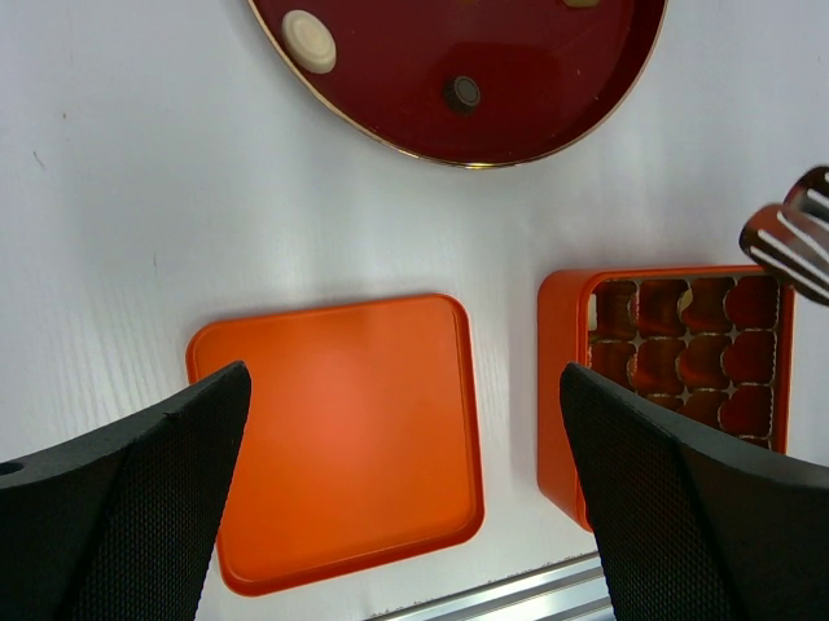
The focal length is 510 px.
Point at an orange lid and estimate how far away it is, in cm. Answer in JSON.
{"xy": [358, 472], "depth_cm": 35.3}
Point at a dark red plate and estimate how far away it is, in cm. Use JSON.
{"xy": [551, 65], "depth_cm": 35.9}
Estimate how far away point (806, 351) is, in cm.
46.3
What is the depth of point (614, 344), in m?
0.355
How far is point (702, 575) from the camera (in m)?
0.079
